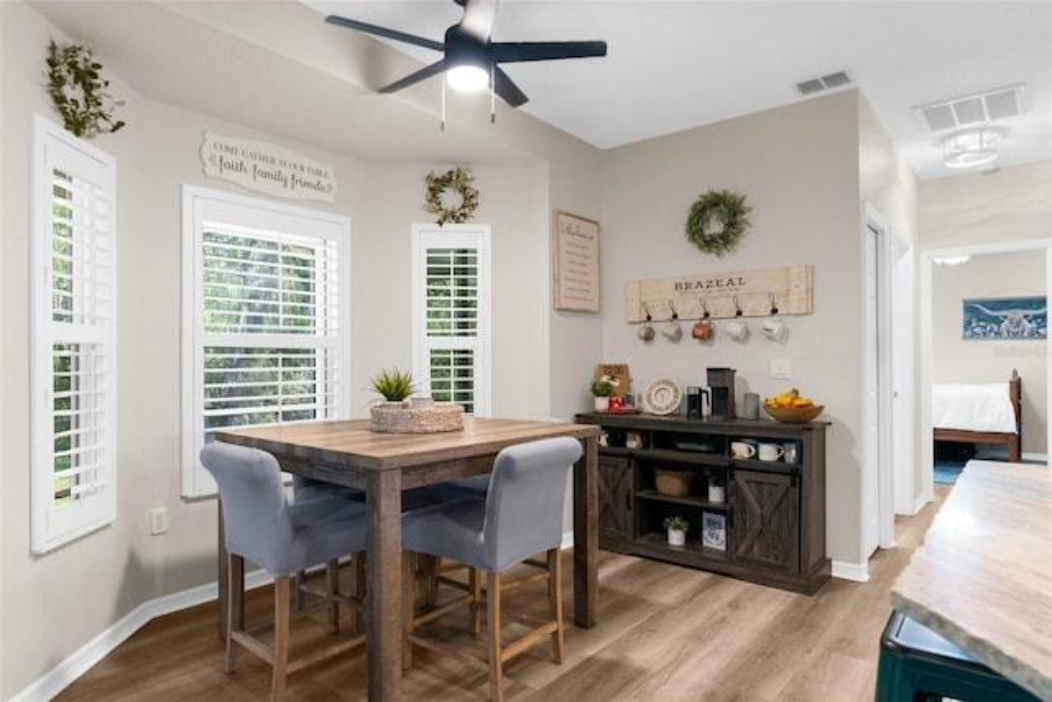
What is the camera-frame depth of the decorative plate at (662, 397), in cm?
410.9
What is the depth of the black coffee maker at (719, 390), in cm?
383.0
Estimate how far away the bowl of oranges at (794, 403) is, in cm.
347.1
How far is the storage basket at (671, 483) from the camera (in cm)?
386.9
